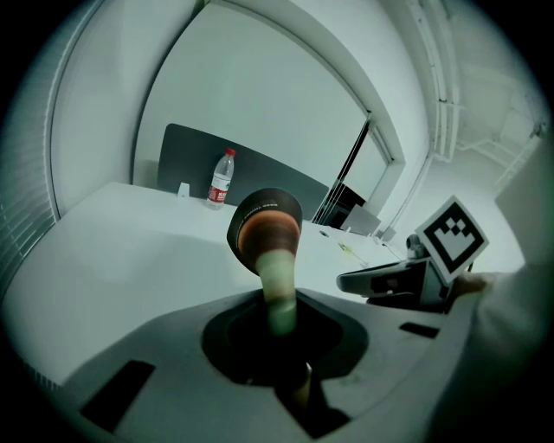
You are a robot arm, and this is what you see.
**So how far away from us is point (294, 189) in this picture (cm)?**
Roughly 63.3 cm from the viewpoint.

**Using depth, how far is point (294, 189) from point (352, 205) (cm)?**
My estimate is 118.1 cm.

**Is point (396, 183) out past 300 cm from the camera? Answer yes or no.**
No

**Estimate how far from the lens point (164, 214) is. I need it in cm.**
Close to 31.9 cm.

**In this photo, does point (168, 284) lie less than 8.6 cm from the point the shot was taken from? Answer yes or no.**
No

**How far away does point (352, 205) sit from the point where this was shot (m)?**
1.469 m or so.

